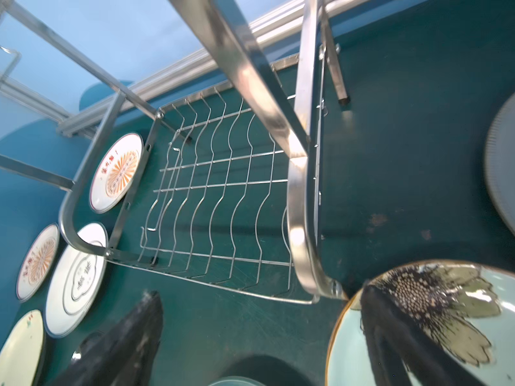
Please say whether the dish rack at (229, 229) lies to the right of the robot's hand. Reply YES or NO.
NO.
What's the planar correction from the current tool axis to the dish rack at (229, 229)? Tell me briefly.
Shift 4 centimeters left and 11 centimeters down.
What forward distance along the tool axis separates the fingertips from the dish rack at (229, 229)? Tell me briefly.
Around 19 centimeters forward.
